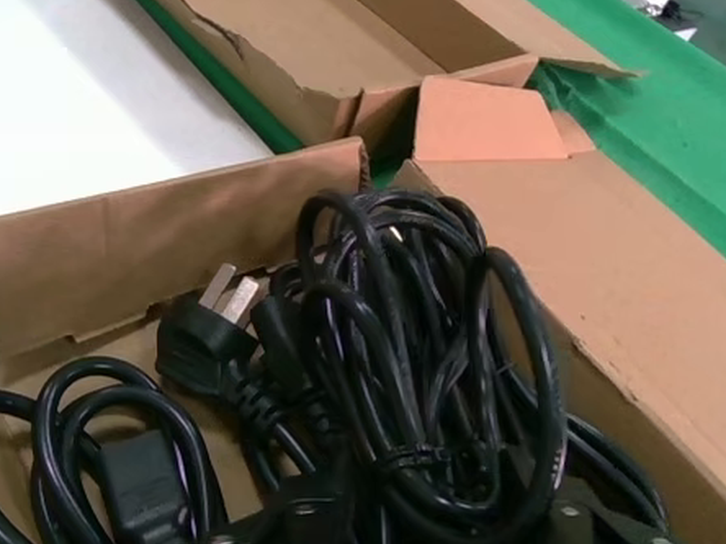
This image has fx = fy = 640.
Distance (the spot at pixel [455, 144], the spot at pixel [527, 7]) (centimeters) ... 36
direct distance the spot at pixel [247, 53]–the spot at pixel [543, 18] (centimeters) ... 40
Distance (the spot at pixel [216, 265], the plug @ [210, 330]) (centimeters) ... 5
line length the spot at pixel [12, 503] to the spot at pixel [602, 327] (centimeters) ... 24
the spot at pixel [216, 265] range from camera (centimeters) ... 28
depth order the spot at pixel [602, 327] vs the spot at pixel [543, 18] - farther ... spot at pixel [543, 18]
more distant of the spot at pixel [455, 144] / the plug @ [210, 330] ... spot at pixel [455, 144]
